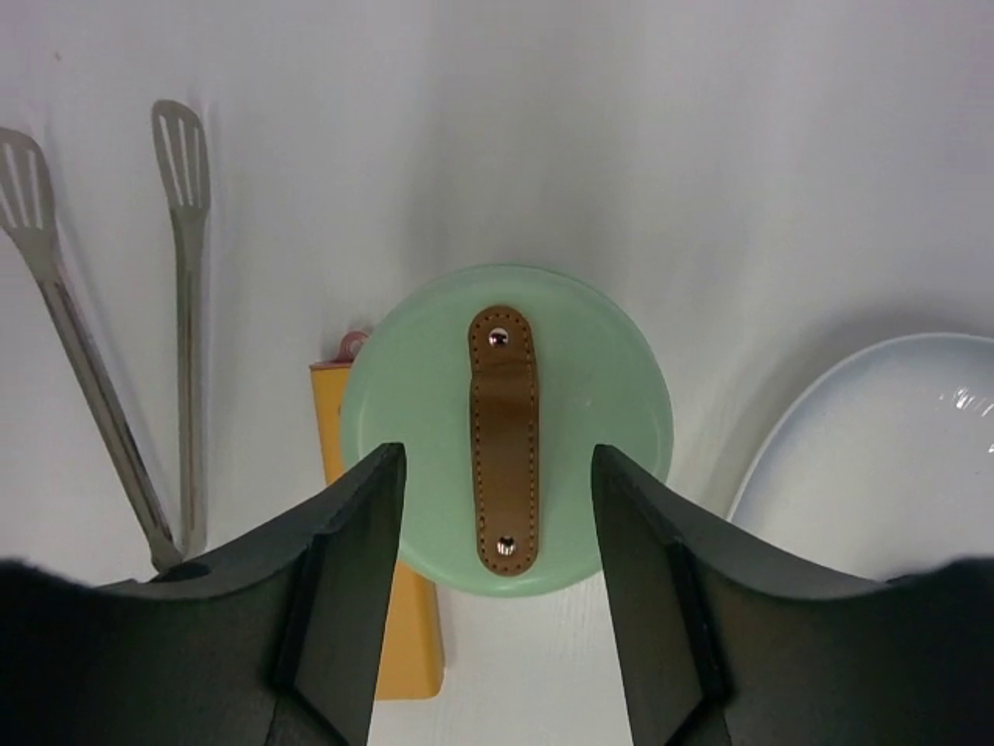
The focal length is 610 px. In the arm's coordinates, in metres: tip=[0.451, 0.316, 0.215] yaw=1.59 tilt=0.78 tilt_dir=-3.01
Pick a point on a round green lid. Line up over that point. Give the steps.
Round green lid: at (601, 384)
Spot straight below the gripper: (507, 439)
Offset right in the picture: about 0.027 m
Offset up in the picture: about 0.014 m
Picture right, in the arm's axes = (cos(yaw), sin(yaw)) = (cos(1.59), sin(1.59)) = (-0.019, 1.000)
Picture up, in the arm's axes = (-sin(yaw), cos(yaw)) = (-1.000, -0.019)
Move = offset right * picture right + offset up * picture up = 0.027 * (-0.019, 1.000) + 0.014 * (-1.000, -0.019) = (-0.015, 0.027) m
Target = tip + move = (0.451, 0.316) + (-0.015, 0.027) = (0.436, 0.343) m
Length of the move = sqrt((-0.015)^2 + 0.027^2) = 0.031 m
Already lined up (within 0.02 m)? 0.031 >= 0.02, so no
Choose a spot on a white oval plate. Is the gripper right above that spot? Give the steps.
White oval plate: at (867, 482)
Spot straight below the gripper: (507, 439)
Offset right in the picture: about 0.179 m
Offset up in the picture: about -0.054 m
Picture right, in the arm's axes = (cos(yaw), sin(yaw)) = (cos(1.59), sin(1.59)) = (-0.019, 1.000)
Picture up, in the arm's axes = (-sin(yaw), cos(yaw)) = (-1.000, -0.019)
Move = offset right * picture right + offset up * picture up = 0.179 * (-0.019, 1.000) + (-0.054) * (-1.000, -0.019) = (0.051, 0.180) m
Target = tip + move = (0.451, 0.316) + (0.051, 0.180) = (0.502, 0.496) m
Length of the move = sqrt(0.051^2 + 0.180^2) = 0.187 m
Lined up (within 0.02 m)? 0.187 >= 0.02, so no
